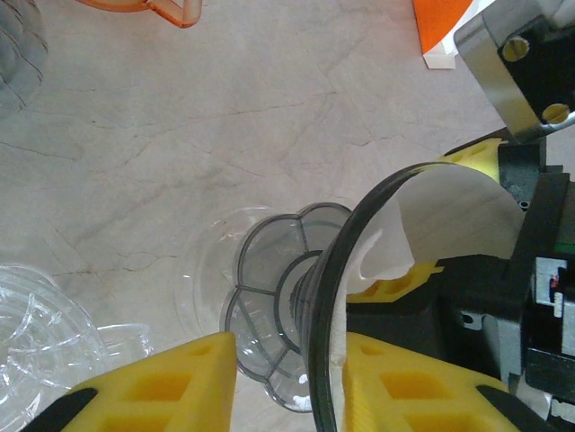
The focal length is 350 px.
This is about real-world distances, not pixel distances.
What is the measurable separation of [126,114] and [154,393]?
0.199m

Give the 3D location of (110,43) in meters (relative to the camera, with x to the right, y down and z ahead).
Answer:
(-0.109, -0.110, 0.222)

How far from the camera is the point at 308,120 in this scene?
29.4 centimetres

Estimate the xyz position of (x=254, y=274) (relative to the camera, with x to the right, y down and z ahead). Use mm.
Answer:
(-12, 25, 154)

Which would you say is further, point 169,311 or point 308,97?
point 308,97

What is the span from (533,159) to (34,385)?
276mm

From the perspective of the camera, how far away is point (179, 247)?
0.236 metres

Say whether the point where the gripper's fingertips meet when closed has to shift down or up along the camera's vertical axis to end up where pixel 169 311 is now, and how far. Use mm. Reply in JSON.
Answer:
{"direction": "down", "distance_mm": 27}

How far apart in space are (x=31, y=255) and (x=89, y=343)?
0.198ft

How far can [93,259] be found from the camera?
0.211 meters

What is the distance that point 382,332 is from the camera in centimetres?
10.8

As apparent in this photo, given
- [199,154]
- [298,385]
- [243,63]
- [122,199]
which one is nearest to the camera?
[298,385]

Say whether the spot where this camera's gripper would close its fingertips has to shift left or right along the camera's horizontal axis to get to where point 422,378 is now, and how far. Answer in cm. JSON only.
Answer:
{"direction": "right", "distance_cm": 2.7}

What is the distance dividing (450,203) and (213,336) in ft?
0.300

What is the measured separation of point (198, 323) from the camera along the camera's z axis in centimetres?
23.9

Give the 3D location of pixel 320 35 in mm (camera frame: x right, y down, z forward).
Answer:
(33, -158, 306)

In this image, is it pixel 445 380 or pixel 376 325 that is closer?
pixel 445 380

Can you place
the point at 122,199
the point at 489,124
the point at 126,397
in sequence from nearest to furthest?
1. the point at 126,397
2. the point at 122,199
3. the point at 489,124

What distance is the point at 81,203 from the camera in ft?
0.686

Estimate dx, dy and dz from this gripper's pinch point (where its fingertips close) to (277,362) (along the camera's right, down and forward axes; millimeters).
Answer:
(-3, 28, 60)

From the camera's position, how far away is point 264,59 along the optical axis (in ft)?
0.908

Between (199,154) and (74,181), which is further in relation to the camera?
(199,154)

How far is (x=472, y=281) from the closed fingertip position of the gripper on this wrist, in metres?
0.054

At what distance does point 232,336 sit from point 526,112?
0.100 meters

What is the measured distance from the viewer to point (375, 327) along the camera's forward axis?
4.29 inches

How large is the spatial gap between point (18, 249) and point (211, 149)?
0.426 ft

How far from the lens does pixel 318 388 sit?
0.090 metres
